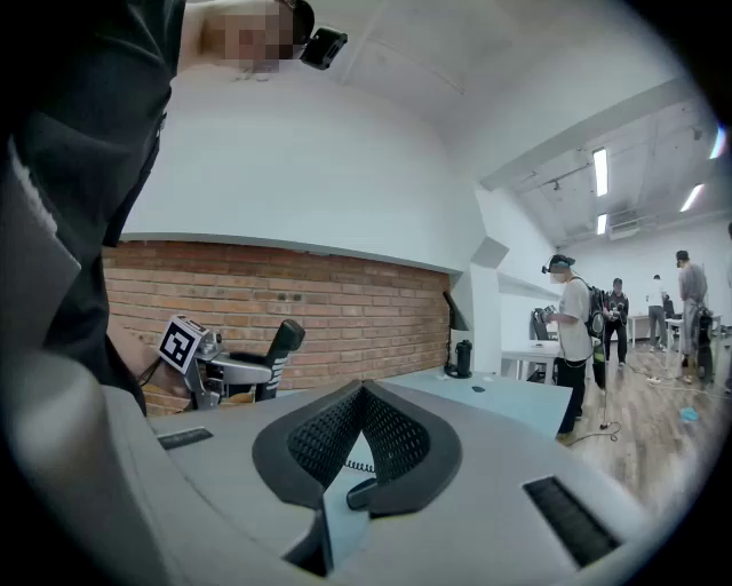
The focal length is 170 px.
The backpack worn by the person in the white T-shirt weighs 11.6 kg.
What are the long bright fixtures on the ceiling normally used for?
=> They are normally used to light the room.
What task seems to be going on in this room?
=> People wearing head-mounted gear and backpacks seem to be using hand-held grippers, perhaps to record demonstrations.
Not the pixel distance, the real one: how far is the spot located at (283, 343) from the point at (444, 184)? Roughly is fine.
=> approx. 1451 mm
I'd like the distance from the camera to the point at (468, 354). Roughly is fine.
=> approx. 830 mm
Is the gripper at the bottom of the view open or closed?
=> The gripper's fingers meet at their tips, so it looks closed.
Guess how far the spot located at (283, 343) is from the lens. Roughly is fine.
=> approx. 253 mm
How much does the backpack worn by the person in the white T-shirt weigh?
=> It weighs 11.6 kg.
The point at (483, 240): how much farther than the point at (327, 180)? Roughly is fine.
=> approx. 191 mm
